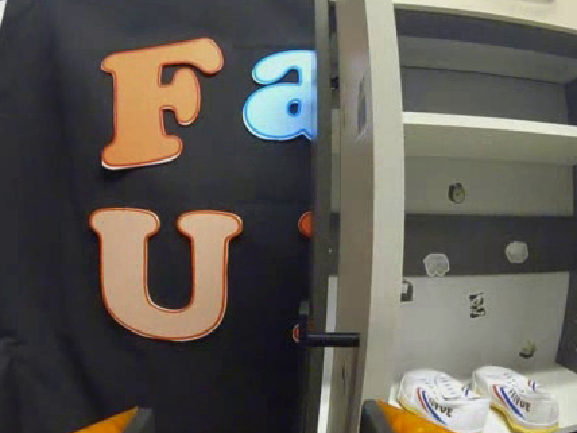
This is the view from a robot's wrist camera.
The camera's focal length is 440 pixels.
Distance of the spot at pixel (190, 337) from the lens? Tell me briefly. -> 96 cm, roughly.
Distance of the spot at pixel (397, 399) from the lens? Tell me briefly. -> 62 cm, roughly.
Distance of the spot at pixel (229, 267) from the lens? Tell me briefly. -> 95 cm, roughly.
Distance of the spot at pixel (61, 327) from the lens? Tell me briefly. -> 96 cm, roughly.
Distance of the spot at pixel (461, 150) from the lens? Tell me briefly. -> 62 cm, roughly.
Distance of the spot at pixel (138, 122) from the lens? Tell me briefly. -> 96 cm, roughly.
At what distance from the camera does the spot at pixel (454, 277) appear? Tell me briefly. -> It's roughly 72 cm from the lens.
